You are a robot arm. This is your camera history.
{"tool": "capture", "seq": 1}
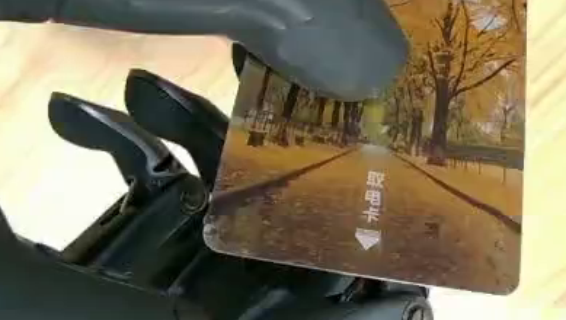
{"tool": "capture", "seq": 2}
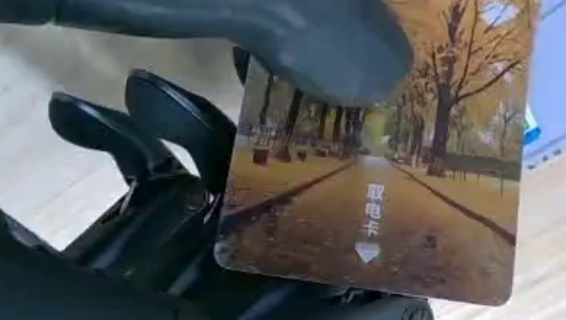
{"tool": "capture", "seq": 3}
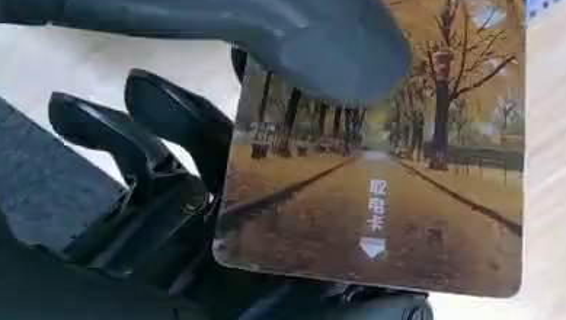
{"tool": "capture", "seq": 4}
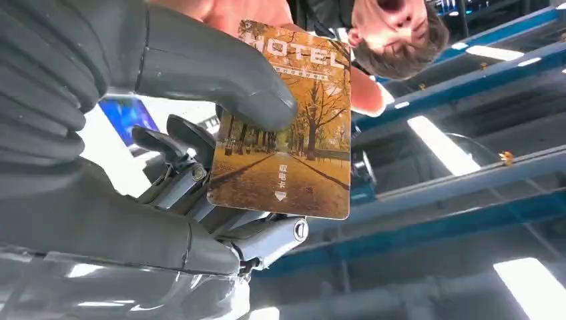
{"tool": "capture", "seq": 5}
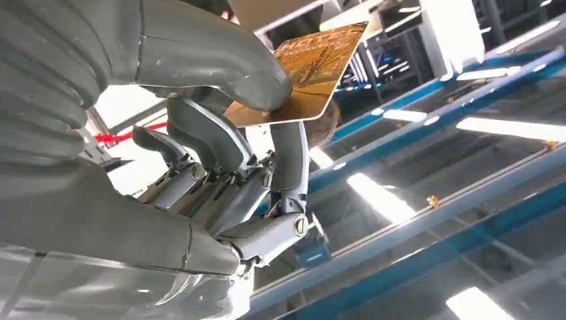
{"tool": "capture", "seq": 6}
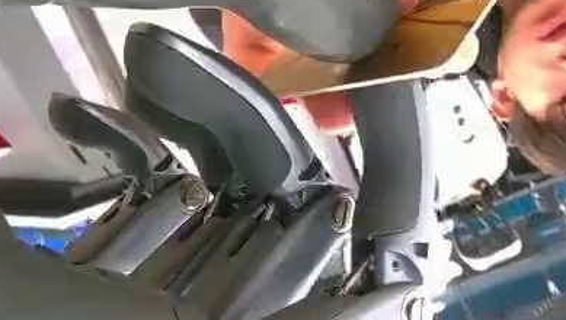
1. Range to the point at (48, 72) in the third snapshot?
22.0 centimetres.
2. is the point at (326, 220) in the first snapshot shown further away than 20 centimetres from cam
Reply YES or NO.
NO.
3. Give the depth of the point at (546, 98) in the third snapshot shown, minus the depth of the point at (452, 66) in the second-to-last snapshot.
-467.1 centimetres.
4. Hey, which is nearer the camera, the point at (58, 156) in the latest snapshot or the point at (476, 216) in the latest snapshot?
The point at (58, 156) in the latest snapshot.
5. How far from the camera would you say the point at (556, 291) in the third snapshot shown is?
33.4 centimetres.
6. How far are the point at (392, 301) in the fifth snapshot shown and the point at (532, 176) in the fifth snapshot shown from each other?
153.9 centimetres.
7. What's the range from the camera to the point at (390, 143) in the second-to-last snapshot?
374.6 centimetres.
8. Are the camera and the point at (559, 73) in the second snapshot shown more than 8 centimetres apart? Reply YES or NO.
YES.
